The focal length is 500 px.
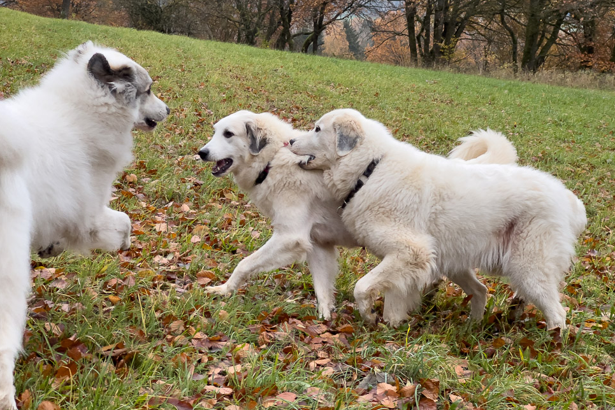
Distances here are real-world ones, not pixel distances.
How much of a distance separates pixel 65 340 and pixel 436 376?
2.29 meters

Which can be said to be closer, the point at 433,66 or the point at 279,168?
the point at 279,168

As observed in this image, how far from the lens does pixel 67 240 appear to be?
3.55 metres

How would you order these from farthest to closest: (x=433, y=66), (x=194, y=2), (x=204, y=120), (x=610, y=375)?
(x=194, y=2), (x=433, y=66), (x=204, y=120), (x=610, y=375)

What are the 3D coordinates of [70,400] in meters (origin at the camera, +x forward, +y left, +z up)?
(2.54, 1.20, -0.99)

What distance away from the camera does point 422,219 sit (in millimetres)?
4131

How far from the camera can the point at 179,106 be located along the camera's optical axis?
35.2ft

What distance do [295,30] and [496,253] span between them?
40364 millimetres

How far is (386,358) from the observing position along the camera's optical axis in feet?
11.0

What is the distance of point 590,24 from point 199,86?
89.7ft

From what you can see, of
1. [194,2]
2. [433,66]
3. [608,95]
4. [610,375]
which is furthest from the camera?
[194,2]

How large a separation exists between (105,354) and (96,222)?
3.40 ft

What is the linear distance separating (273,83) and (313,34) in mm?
23801

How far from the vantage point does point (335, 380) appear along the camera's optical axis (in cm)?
313

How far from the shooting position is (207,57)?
18.5 meters

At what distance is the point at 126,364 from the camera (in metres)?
2.96

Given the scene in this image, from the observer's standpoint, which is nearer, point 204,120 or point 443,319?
point 443,319

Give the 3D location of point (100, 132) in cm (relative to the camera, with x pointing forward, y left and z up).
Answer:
(351, 144, 50)

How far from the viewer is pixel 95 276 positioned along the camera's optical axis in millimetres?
4025

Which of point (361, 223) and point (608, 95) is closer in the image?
point (361, 223)

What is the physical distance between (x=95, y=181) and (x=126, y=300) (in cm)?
90

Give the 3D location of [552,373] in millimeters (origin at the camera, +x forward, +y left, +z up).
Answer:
(3546, -1738, -1194)

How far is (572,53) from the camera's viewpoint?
3344cm
